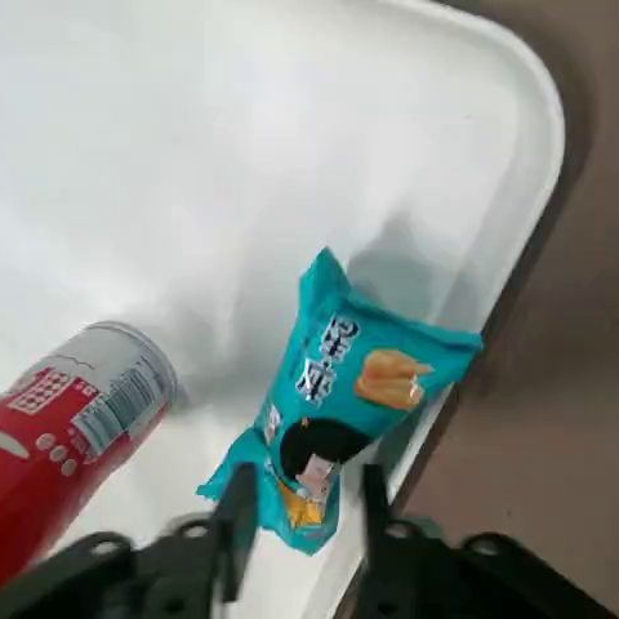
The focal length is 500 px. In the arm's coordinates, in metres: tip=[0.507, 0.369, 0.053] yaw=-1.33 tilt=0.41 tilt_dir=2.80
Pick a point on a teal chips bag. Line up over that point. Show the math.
Teal chips bag: pixel (360, 368)
Where the gripper would land: (310, 486)
Error right in the image ≈ 0.014 m
Error up in the image ≈ 0.040 m
Image right, in the arm's axes = (cos(yaw), sin(yaw)) = (cos(-1.33), sin(-1.33)) = (0.238, -0.971)
Image up, in the arm's axes = (-sin(yaw), cos(yaw)) = (0.971, 0.238)
Move = error right × image right + error up × image up = 0.014 × (0.238, -0.971) + 0.040 × (0.971, 0.238) = (0.042, -0.004) m
New position = tip + move = (0.507, 0.369) + (0.042, -0.004) = (0.549, 0.365) m
Length of the move = √(0.042² + (-0.004)²) = 0.042 m
Lined up before moving (within 0.02 m)? 0.042 ≥ 0.02, so no
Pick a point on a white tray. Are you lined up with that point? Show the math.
White tray: pixel (148, 161)
Where the gripper would land: (310, 486)
Error right in the image ≈ -0.071 m
Error up in the image ≈ 0.088 m
Image right, in the arm's axes = (cos(yaw), sin(yaw)) = (cos(-1.33), sin(-1.33)) = (0.238, -0.971)
Image up, in the arm's axes = (-sin(yaw), cos(yaw)) = (0.971, 0.238)
Move = error right × image right + error up × image up = -0.071 × (0.238, -0.971) + 0.088 × (0.971, 0.238) = (0.069, 0.090) m
New position = tip + move = (0.507, 0.369) + (0.069, 0.090) = (0.576, 0.459) m
Length of the move = √(0.069² + 0.090²) = 0.113 m
Lined up (within 0.02 m)? 0.113 ≥ 0.02, so no
